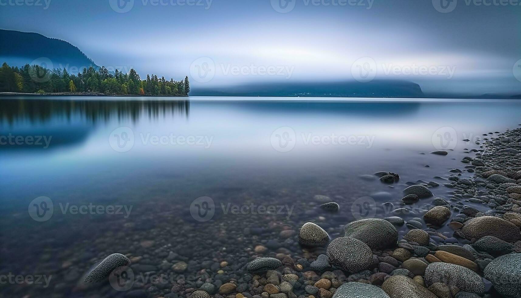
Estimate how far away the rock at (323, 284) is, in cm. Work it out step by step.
Opposite edges: (314, 283), (331, 285)
True size ~ 36.5 cm
Apparent size = sqrt((331 - 314)**2 + (285 - 283)**2) = 17 px
Focal length ~ 270 px
Distance = focal length * true size / apparent size = 270 * 36.5 / 17 = 579.7 cm
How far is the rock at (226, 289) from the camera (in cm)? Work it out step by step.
Opposite edges: (218, 289), (236, 287)
True size ~ 38.3 cm
Apparent size = sqrt((236 - 218)**2 + (289 - 287)**2) = 18 px
Distance = focal length * true size / apparent size = 270 * 38.3 / 18 = 574.5 cm
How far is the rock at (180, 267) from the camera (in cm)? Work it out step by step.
Opposite edges: (171, 267), (187, 266)
True size ~ 39.5 cm
Apparent size = sqrt((187 - 171)**2 + (267 - 266)**2) = 16 px
Distance = focal length * true size / apparent size = 270 * 39.5 / 16 = 666.6 cm
